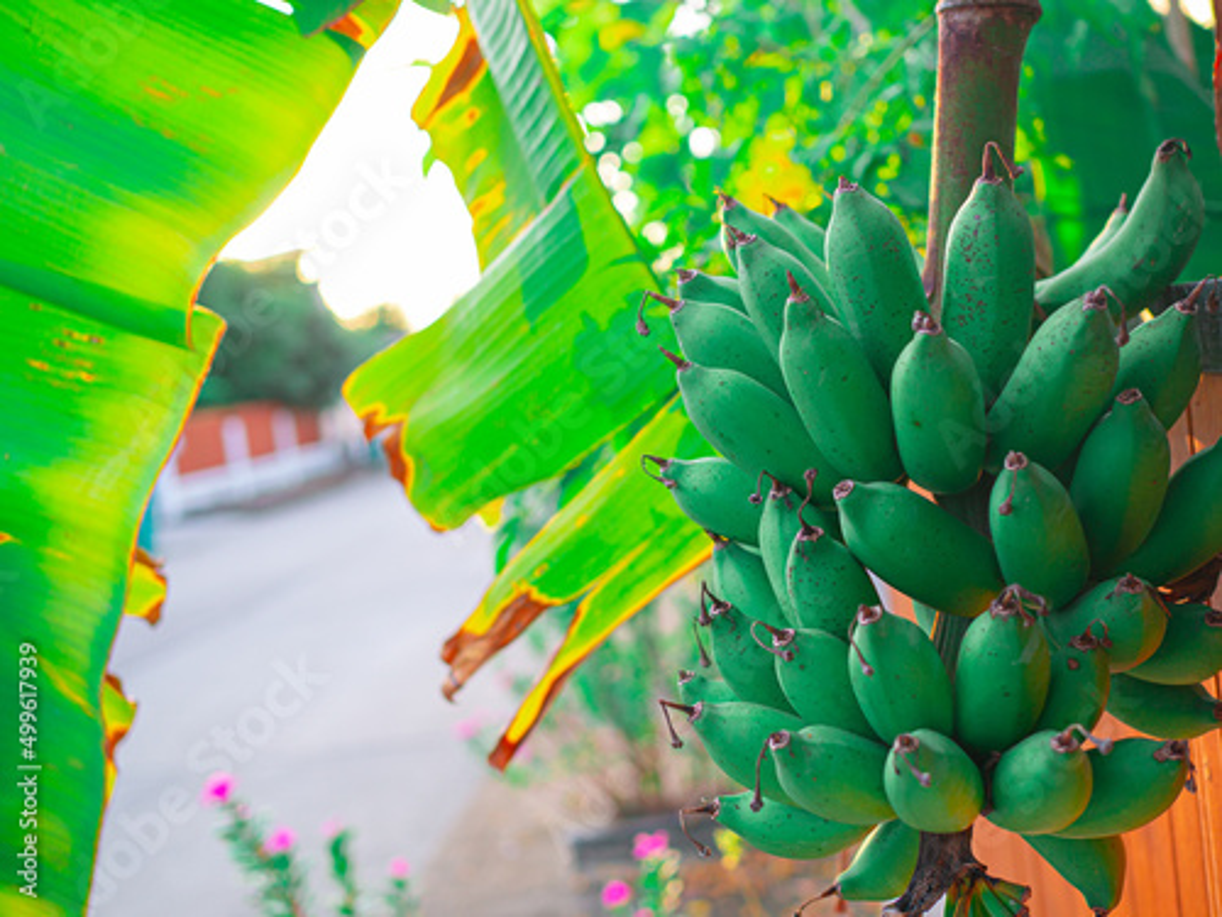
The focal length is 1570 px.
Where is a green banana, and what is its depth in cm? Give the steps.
Position in the image: (991, 277)
Edges: (991, 143), (991, 399)
Size in the image = 399 - 143 = 256 px
Physical size ~ 10.5 cm
Distance from the camera = focal length * physical size / size in the image = 1570 * 10.5 / 256 = 64.4 cm
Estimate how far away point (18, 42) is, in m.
0.841
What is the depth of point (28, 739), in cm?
86.8
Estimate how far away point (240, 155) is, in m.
0.868
